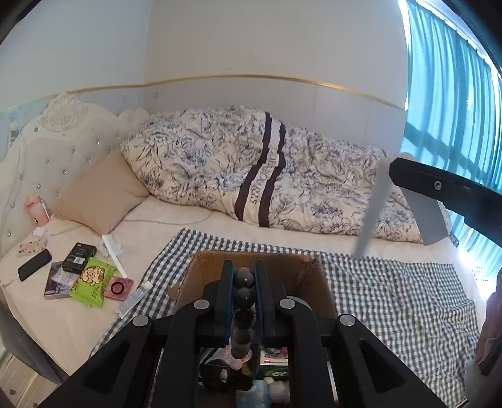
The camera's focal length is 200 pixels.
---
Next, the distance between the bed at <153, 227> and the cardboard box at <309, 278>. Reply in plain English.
The estimated distance from the cardboard box at <309, 278> to the bed at <153, 227> is 52.8 centimeters.
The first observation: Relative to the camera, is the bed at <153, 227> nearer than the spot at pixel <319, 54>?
Yep.
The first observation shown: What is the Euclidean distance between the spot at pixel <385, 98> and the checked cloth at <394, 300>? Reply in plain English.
The distance from the spot at pixel <385, 98> to the checked cloth at <394, 300> is 133.3 centimeters.
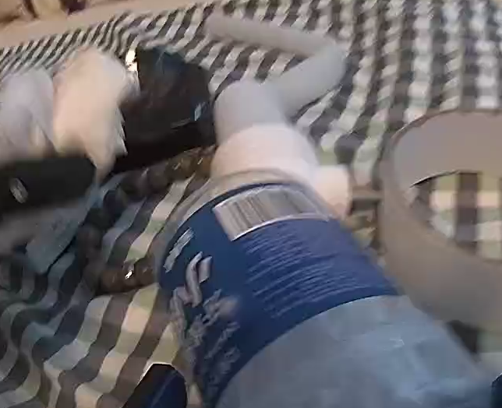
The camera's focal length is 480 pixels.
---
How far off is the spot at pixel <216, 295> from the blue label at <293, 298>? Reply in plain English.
The distance of the blue label at <293, 298> from the spot at pixel <216, 295> is about 1.9 centimeters.
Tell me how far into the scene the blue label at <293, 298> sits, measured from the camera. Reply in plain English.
The camera sees the blue label at <293, 298> at a depth of 9.9 centimeters.
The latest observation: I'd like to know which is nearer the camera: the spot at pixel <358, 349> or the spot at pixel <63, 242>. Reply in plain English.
Looking at the spot at pixel <358, 349> and the spot at pixel <63, 242>, the camera sits closer to the spot at pixel <358, 349>.
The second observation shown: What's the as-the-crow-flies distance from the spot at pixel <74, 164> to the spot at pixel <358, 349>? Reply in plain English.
distance from the spot at pixel <74, 164> to the spot at pixel <358, 349> is roughly 11.8 centimeters
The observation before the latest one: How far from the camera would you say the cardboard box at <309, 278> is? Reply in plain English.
Relative to the camera, the cardboard box at <309, 278> sits at a depth of 34.1 centimeters.
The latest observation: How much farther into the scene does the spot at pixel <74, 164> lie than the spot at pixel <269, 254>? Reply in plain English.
Relative to the camera, the spot at pixel <74, 164> is deeper than the spot at pixel <269, 254> by 5.1 centimeters.
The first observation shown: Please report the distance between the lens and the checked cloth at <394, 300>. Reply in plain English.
In camera coordinates, the checked cloth at <394, 300> has a depth of 38.6 centimeters.
